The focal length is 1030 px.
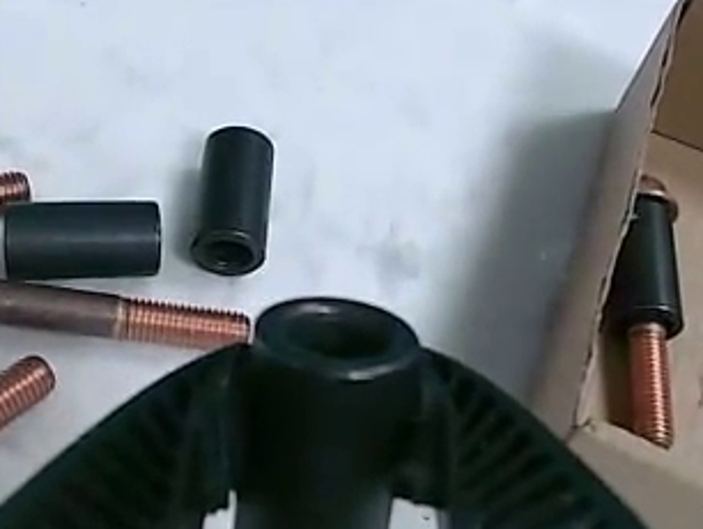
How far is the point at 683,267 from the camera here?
0.896 feet

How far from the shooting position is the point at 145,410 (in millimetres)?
117

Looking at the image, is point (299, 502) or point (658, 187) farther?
point (658, 187)

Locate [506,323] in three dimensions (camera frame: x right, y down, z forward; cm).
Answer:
(3.8, 1.4, 25.5)

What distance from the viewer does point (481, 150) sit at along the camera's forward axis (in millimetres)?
287

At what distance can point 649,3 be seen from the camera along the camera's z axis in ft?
1.113

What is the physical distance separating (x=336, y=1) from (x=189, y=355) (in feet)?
0.427

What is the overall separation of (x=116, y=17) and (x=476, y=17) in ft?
0.358

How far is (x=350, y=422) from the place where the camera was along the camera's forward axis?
120 millimetres

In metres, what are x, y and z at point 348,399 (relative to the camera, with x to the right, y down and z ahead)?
(0.000, 0.015, 0.119)

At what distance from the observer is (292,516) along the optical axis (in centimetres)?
12.7

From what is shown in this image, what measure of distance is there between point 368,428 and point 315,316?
0.058 feet

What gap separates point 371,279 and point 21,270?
0.266ft

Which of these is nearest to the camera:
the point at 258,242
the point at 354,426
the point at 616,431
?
the point at 354,426

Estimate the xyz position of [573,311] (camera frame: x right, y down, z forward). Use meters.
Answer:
(0.049, 0.010, 0.229)

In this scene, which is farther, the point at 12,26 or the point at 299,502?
the point at 12,26

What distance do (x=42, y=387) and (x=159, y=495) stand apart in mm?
122

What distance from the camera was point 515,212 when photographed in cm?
27.6

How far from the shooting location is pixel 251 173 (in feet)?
0.809

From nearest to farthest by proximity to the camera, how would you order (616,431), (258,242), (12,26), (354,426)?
(354,426) → (616,431) → (258,242) → (12,26)

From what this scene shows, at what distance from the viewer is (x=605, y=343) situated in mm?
251

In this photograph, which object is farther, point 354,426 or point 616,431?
point 616,431

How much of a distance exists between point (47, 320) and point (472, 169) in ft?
0.395
